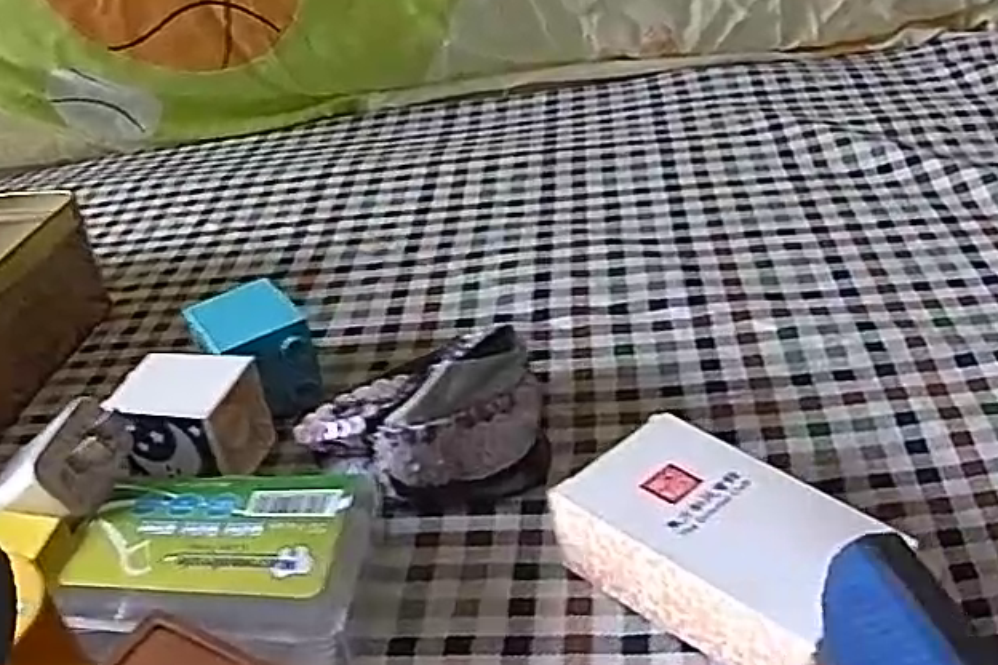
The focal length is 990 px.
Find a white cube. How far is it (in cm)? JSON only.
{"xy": [191, 411], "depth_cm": 26.9}
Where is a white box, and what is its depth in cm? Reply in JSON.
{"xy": [710, 555], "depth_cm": 19.4}
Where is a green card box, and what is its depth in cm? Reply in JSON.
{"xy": [231, 555], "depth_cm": 22.2}
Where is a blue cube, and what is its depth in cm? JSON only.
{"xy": [255, 331], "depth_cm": 30.5}
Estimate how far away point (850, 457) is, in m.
0.246
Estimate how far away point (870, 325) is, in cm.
29.5
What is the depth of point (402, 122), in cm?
54.5
